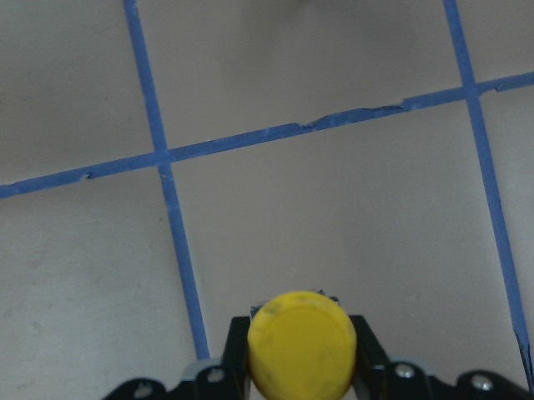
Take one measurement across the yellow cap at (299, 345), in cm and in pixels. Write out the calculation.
Real size ≈ 3.7 cm
Edges: (249, 345), (355, 345)
Apparent size = 355 − 249 = 106 px
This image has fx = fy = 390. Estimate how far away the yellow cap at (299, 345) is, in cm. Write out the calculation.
Depth = focal length × real size / apparent size = 390 × 3.7 / 106 = 13.6 cm
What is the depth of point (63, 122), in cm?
29.4
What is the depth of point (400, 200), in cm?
29.3
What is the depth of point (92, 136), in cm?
29.4
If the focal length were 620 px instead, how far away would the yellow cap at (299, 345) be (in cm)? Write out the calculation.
Depth = focal length × real size / apparent size = 620 × 3.7 / 106 = 21.6 cm
